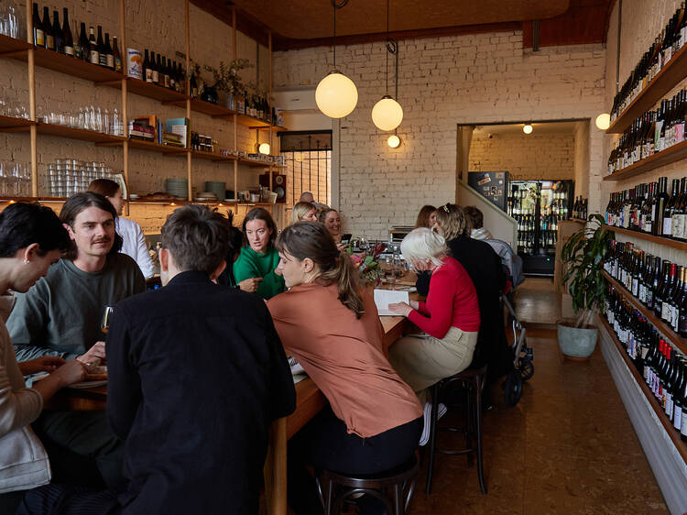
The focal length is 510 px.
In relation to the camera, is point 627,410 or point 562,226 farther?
point 562,226

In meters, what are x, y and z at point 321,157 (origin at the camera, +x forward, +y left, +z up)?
(9.53, 0.40, 1.86)

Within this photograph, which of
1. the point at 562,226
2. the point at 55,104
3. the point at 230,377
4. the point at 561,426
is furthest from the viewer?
the point at 562,226

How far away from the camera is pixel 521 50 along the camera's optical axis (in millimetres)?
7371

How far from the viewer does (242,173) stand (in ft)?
25.7

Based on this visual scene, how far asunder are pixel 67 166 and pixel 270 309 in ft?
11.5

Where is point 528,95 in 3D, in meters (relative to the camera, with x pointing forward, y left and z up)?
(7.38, -2.65, 2.32)

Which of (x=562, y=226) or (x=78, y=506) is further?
(x=562, y=226)

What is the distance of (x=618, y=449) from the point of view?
3318mm

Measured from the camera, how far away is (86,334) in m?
2.21

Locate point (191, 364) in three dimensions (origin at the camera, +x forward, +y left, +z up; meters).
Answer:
(1.37, 0.40, -0.28)

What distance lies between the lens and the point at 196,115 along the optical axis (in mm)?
6664

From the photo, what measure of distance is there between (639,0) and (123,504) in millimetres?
5602

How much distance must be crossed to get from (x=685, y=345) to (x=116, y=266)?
2.67 meters

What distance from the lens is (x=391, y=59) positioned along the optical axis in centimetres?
794

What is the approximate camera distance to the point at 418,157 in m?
7.94

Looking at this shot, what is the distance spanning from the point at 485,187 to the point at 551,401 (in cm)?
684

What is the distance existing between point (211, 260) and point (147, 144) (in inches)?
171

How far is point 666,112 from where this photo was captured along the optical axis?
132 inches

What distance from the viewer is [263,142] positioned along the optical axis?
824 centimetres

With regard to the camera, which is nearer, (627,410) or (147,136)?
(627,410)

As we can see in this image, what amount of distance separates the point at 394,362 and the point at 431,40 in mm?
6264

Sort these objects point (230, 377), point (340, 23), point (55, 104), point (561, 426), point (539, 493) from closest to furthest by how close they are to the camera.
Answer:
1. point (230, 377)
2. point (539, 493)
3. point (561, 426)
4. point (55, 104)
5. point (340, 23)
